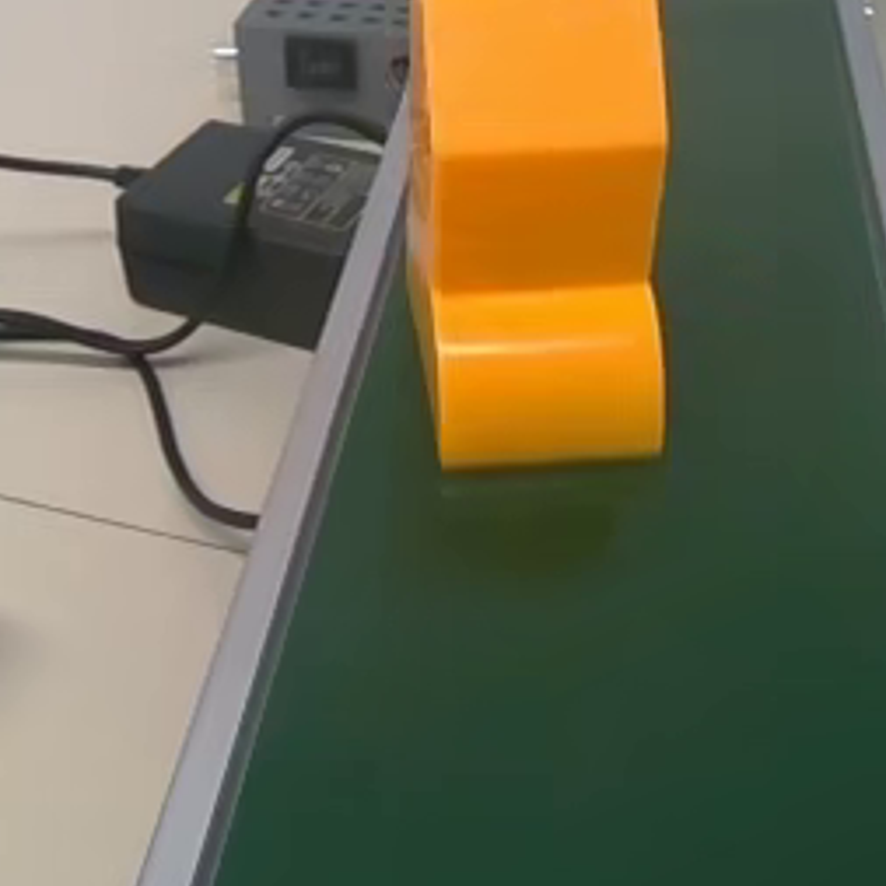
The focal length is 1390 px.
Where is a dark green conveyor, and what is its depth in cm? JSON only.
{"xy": [646, 796], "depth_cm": 16.1}
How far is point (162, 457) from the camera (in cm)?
32.6
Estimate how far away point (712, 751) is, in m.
0.17
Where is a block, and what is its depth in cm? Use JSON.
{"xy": [537, 190], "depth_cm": 19.6}
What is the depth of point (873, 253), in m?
0.25
